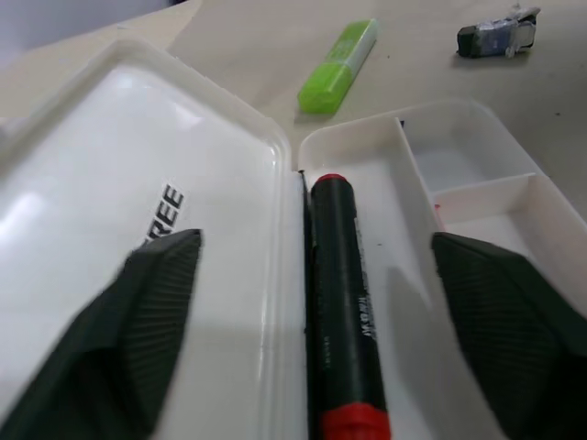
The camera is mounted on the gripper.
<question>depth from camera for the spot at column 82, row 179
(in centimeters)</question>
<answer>I'd estimate 9.8 centimeters.</answer>
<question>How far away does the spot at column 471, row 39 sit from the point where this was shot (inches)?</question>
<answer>Close to 7.8 inches.</answer>
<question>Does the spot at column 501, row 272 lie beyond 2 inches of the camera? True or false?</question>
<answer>True</answer>
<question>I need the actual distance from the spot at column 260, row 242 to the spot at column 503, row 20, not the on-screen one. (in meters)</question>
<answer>0.181 meters</answer>
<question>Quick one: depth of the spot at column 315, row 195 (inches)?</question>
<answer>The depth is 5.7 inches.</answer>
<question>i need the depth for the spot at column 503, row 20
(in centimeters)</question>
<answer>Roughly 19.1 centimeters from the viewpoint.</answer>
